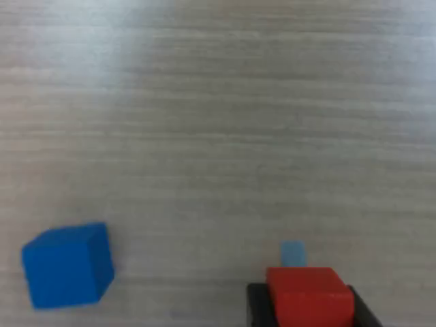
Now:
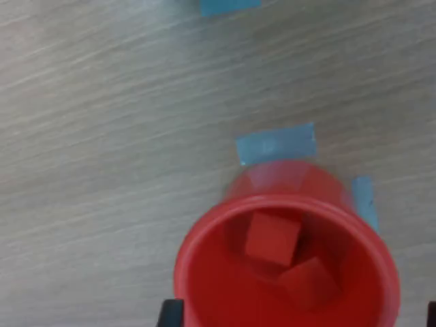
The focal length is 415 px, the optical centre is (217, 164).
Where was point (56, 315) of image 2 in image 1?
out of view
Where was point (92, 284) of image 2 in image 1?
out of view
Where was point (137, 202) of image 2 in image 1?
out of view
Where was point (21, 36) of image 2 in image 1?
out of view
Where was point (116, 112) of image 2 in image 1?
out of view
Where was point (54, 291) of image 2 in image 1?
out of view
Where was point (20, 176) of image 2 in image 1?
out of view
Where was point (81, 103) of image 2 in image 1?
out of view
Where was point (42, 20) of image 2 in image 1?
out of view
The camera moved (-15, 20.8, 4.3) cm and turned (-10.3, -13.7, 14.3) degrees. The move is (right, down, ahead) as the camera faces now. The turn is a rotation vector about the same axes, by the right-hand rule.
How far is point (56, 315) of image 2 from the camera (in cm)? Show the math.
Same point in image 1: out of view, so can't triangulate
Estimated depth ≈ 30.6 cm
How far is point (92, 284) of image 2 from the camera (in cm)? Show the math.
Same point in image 1: out of view, so can't triangulate
Estimated depth ≈ 29.1 cm
